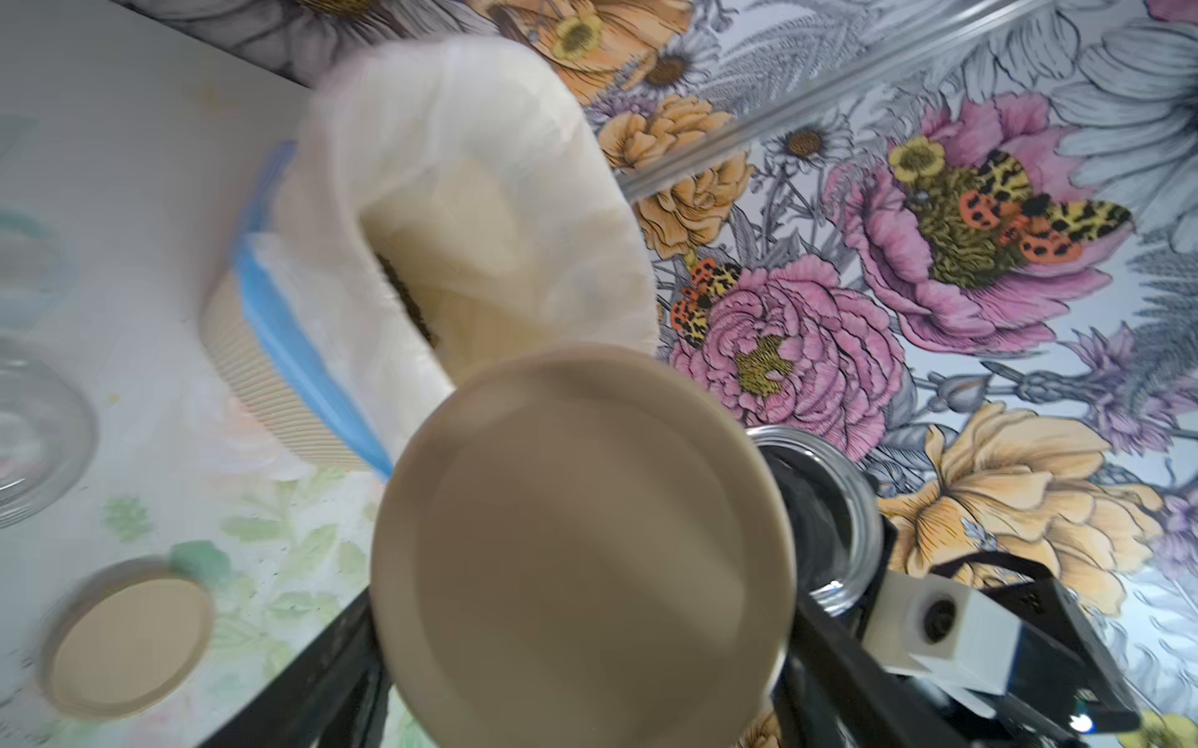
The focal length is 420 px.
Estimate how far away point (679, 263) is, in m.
0.800
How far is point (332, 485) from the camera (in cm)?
41.7
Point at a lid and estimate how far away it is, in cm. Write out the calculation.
Position in the image: (126, 647)
Opposite edges: (100, 598), (158, 700)
Span in pixels = sqrt((158 - 100)^2 + (700 - 598)^2) = 117 px
Real span: about 8.0 cm
Distance from the camera = focal length * real span / span in pixels = 420 * 8.0 / 117 = 28.7 cm
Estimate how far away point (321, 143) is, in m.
0.171
